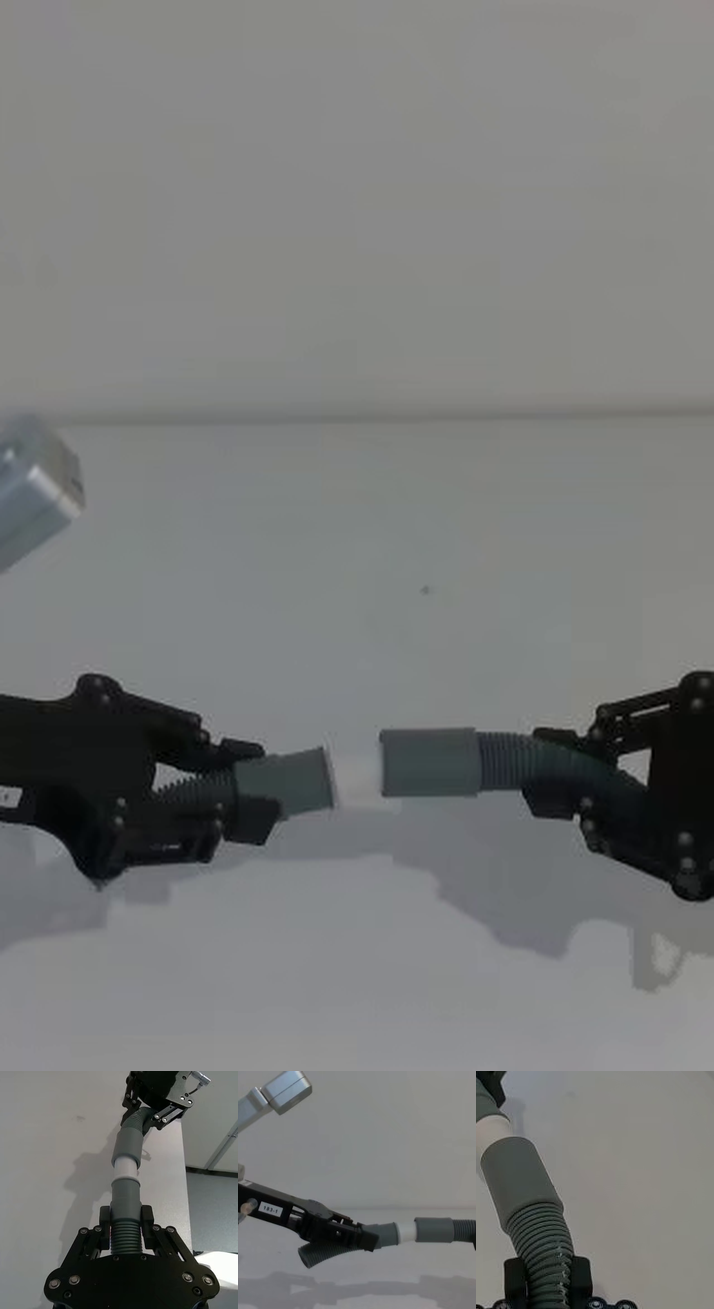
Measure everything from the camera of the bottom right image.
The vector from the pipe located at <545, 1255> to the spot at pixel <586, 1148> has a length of 9.3 inches.
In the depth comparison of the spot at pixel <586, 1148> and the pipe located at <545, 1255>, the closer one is the pipe located at <545, 1255>.
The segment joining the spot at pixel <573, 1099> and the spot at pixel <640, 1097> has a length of 3.0 inches.
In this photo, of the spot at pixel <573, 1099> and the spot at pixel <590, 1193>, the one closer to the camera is the spot at pixel <590, 1193>.
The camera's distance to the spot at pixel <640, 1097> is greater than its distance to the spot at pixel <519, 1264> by 11.9 inches.
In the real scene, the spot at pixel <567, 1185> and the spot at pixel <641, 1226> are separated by 2.8 inches, point to point.
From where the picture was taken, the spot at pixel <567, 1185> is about 14.0 inches away.
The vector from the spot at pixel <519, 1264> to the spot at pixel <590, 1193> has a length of 7.7 inches.
